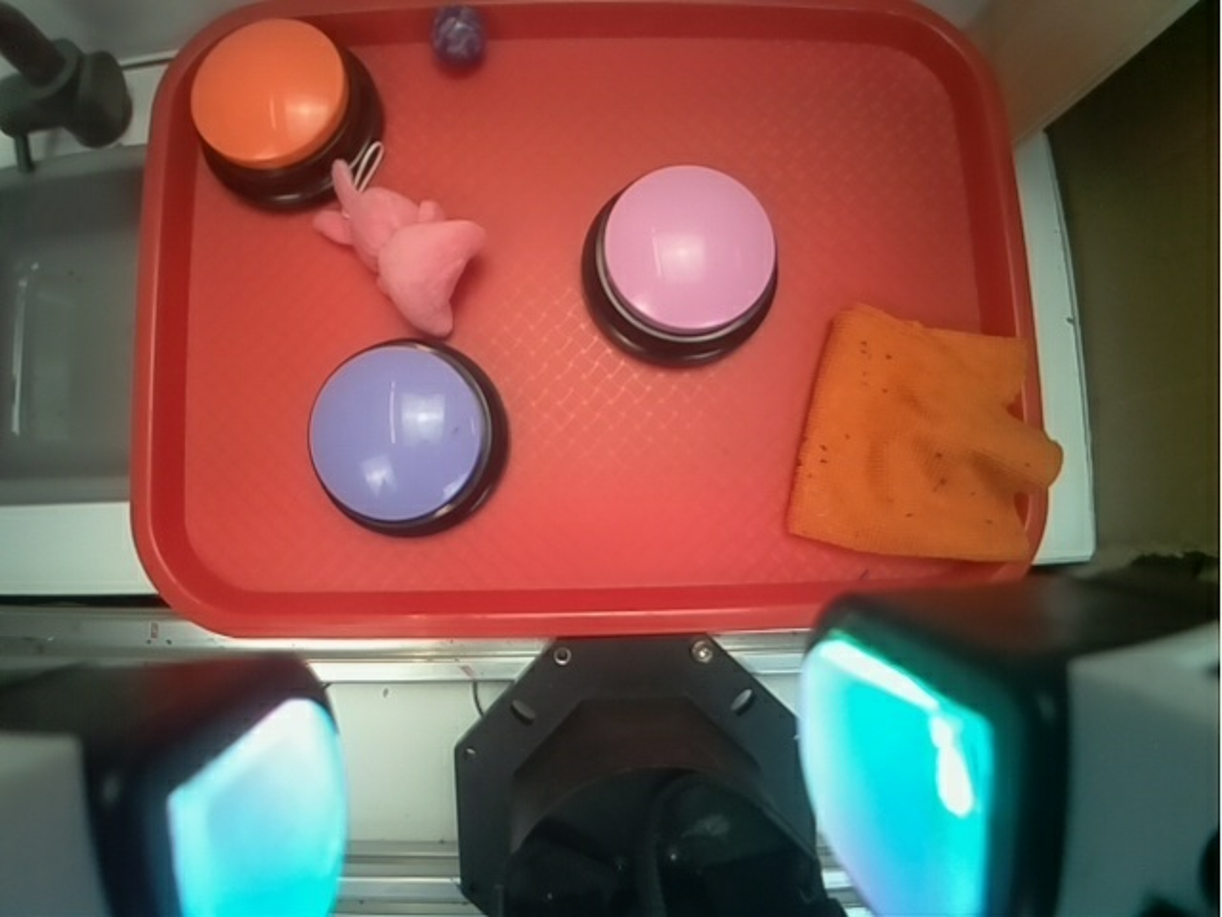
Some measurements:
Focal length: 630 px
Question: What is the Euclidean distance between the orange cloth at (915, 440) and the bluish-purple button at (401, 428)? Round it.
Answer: roughly 0.22 m

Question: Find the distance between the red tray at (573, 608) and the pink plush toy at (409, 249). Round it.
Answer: Approximately 0.17 m.

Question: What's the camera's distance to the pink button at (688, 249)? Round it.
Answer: Approximately 0.26 m.

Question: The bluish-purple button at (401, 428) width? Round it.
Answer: About 0.08 m, judging by the image.

